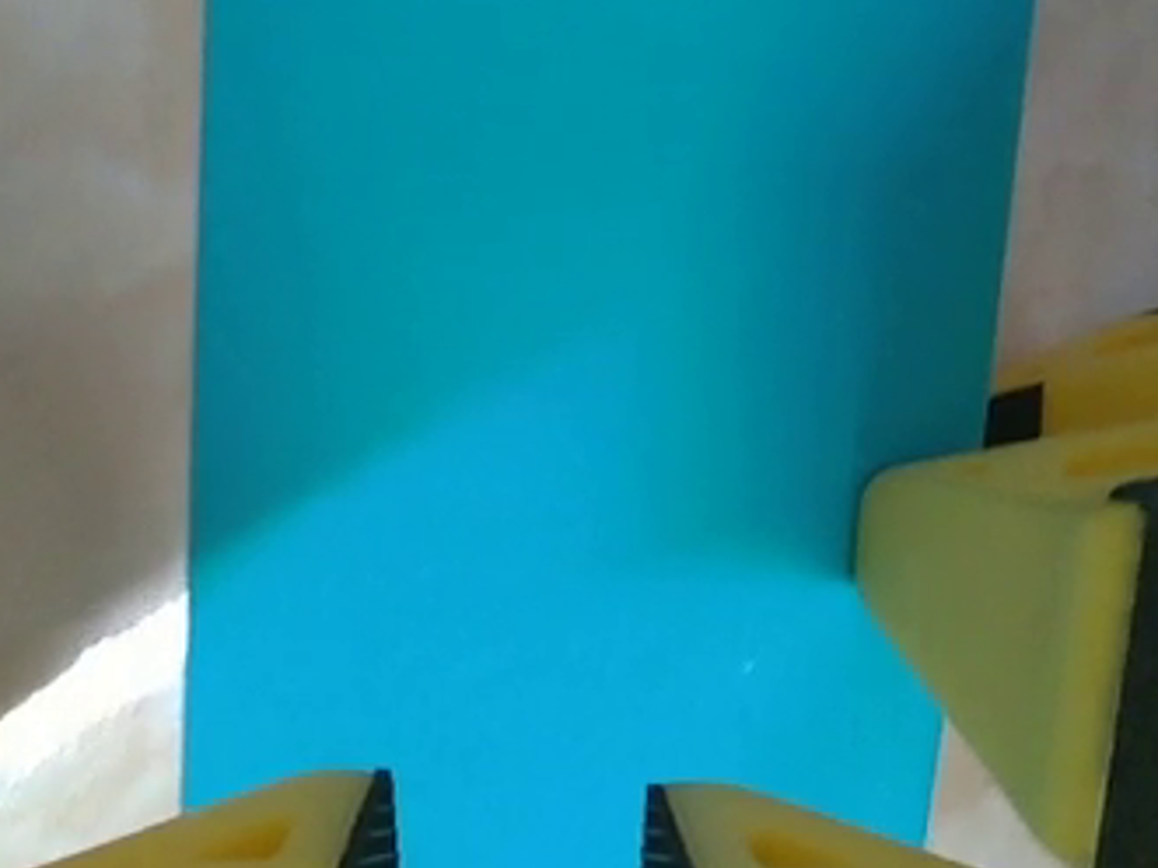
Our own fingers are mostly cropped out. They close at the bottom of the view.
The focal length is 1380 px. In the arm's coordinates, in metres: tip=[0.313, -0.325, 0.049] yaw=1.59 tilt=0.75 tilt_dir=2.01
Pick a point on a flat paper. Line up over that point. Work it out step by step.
Flat paper: pixel (606, 190)
Where the gripper would land: (274, 686)
Offset right in the image ≈ 0.036 m
Offset up in the image ≈ 0.041 m
Image right, in the arm's axes = (cos(yaw), sin(yaw)) = (cos(1.59), sin(1.59)) = (-0.019, 1.000)
Image up, in the arm's axes = (-sin(yaw), cos(yaw)) = (-1.000, -0.019)
Move = offset right × image right + offset up × image up = 0.036 × (-0.019, 1.000) + 0.041 × (-1.000, -0.019) = (-0.042, 0.035) m
New position = tip + move = (0.313, -0.325) + (-0.042, 0.035) = (0.271, -0.290) m
Length of the move = √((-0.042)² + 0.035²) = 0.055 m
Lined up to begin with (within 0.02 m)? 0.055 ≥ 0.02, so no
